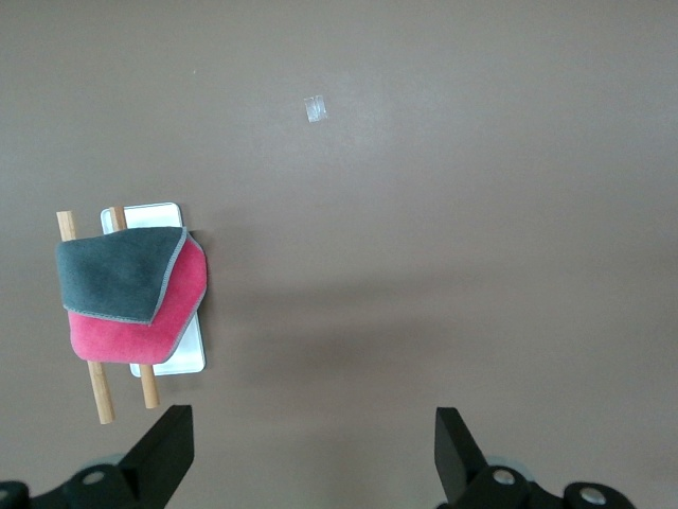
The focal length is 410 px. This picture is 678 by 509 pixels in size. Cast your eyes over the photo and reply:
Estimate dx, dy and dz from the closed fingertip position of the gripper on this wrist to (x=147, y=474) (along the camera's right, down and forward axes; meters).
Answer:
(-0.045, -0.001, -0.049)

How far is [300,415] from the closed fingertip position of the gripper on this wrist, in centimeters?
45.9

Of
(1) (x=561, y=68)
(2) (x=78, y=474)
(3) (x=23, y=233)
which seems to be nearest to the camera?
(2) (x=78, y=474)

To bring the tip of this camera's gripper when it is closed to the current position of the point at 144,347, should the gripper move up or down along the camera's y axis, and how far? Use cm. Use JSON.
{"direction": "down", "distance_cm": 3.6}

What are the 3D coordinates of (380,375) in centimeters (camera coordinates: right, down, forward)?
(5.4, 16.5, 57.9)

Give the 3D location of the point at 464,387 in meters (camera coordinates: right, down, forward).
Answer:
(0.173, 0.182, 0.580)

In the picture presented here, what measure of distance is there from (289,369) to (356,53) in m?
0.429

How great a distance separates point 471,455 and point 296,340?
47.2cm

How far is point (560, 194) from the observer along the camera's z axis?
536mm

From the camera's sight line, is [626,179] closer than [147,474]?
No

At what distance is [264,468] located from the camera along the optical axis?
605 mm

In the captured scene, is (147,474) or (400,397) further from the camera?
(400,397)

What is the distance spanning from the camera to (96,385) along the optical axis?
1.482 ft

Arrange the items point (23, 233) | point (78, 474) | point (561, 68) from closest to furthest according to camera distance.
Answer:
point (78, 474) → point (561, 68) → point (23, 233)

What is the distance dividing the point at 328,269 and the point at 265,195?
129 mm

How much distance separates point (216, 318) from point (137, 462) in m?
0.472

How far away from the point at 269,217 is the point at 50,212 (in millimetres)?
298

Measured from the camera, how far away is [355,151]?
531 millimetres

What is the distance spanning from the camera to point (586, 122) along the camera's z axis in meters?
0.521

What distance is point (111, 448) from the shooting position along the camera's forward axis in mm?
602

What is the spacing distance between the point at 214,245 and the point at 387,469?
40.8cm

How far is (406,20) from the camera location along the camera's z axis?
50.5cm

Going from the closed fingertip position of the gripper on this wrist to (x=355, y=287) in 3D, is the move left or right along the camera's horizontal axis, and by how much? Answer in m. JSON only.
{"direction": "right", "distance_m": 0.028}

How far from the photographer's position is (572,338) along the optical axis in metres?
0.566

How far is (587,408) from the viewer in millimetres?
582

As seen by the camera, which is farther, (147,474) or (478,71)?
(478,71)

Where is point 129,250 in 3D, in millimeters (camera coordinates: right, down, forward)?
(-235, -9, 452)
